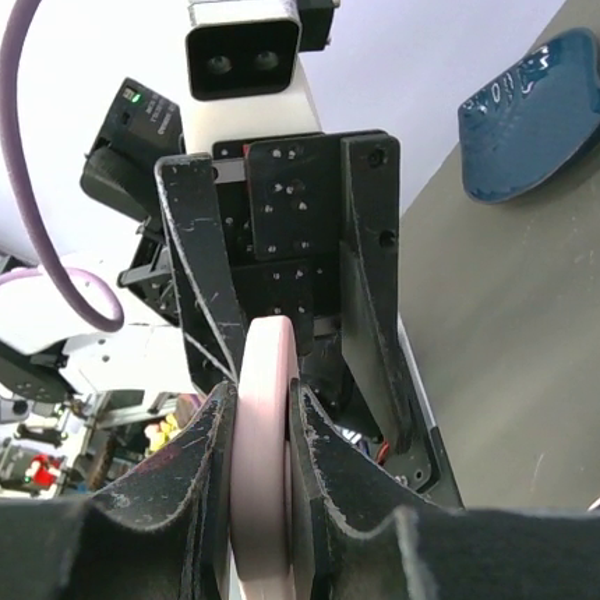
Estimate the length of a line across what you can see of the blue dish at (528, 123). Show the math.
Real span ≈ 13.7 cm
Edges: (463, 171), (597, 73)
Span in the image = √((597 - 463)² + (171 - 73)²) = 166 px
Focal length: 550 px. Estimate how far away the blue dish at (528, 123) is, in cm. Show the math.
Depth = focal length × real span / span in the image = 550 × 13.7 / 166 = 45.4 cm
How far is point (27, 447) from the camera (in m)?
3.125
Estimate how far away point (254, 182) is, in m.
0.218
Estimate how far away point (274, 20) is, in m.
0.187
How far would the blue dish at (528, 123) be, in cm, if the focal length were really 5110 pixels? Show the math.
Depth = focal length × real span / span in the image = 5110 × 13.7 / 166 = 421.7 cm
